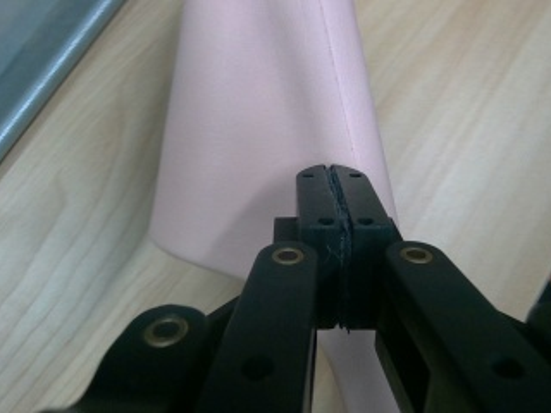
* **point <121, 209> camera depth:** 20.2 cm
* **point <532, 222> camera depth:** 20.5 cm
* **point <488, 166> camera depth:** 20.8 cm
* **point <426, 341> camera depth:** 5.9 cm
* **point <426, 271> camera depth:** 7.1 cm
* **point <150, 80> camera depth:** 20.9 cm
